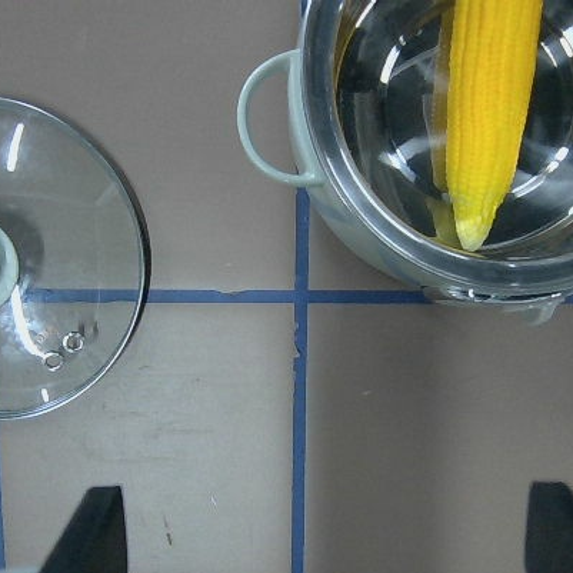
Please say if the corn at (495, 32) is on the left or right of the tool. Right
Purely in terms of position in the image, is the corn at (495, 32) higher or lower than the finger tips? Higher
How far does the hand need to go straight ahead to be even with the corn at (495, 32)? About 26 cm
